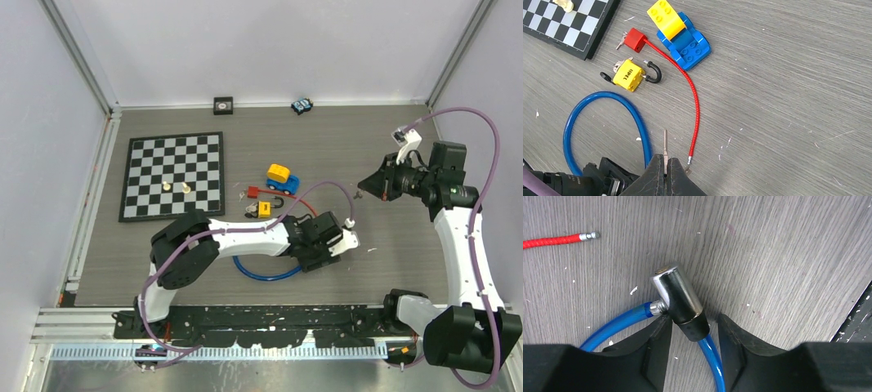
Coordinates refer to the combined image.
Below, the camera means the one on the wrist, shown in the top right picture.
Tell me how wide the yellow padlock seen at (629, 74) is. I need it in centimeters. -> 4.5 centimeters.
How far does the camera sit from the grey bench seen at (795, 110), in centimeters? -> 31.9 centimeters.
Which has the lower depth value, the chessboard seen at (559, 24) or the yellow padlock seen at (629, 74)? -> The yellow padlock.
